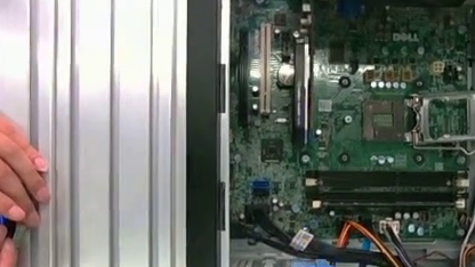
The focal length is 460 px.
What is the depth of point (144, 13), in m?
0.459
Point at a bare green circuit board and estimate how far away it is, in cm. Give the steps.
Pixel: (369, 166)
Edge pixels: (347, 216), (352, 20)
Size in the image = sqrt((352 - 347)**2 + (216 - 20)**2) = 196 px
True size ~ 19.5 cm
Distance from the camera = focal length * true size / size in the image = 460 * 19.5 / 196 = 45.8 cm
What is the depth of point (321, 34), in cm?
44.8
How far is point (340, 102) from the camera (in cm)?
45.0
